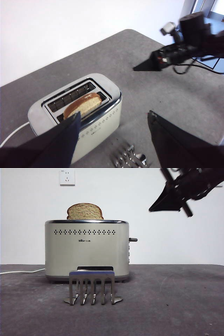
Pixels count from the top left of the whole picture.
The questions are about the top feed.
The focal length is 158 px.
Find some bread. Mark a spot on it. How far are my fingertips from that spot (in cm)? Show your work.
Where the fingertips would meet: at (114, 116), depth: about 13.3 cm
Bread: at (83, 105), depth: about 39.4 cm
Forward = object depth - fingertip depth = 39.4 - 13.3 = 26.1 cm
Right of the fingertips: about -7.8 cm
Down from the fingertips: about 2.6 cm
Total distance = sqrt(forward^2 + right^2 + down^2) = sqrt(26.1^2 + (-7.8)^2 + 2.6^2) = 27.4 cm
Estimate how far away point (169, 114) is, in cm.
63.9
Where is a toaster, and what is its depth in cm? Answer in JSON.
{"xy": [101, 119], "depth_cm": 42.9}
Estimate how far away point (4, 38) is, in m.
0.612
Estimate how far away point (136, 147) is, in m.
0.542
